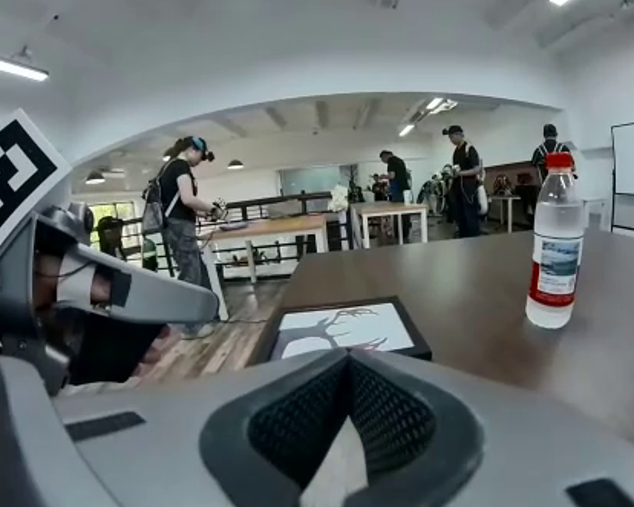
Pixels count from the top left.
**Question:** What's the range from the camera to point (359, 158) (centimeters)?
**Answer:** Point (359, 158) sits about 461.5 centimeters away.

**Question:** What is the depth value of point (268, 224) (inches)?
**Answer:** 82.1 inches or so.

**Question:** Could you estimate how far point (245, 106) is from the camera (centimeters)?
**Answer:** That's 244.3 centimeters.

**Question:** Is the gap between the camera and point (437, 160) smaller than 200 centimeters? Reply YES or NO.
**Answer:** NO

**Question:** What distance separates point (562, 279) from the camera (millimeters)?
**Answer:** I'd estimate 186 millimeters.

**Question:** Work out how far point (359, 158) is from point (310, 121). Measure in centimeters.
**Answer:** Roughly 127.4 centimeters.

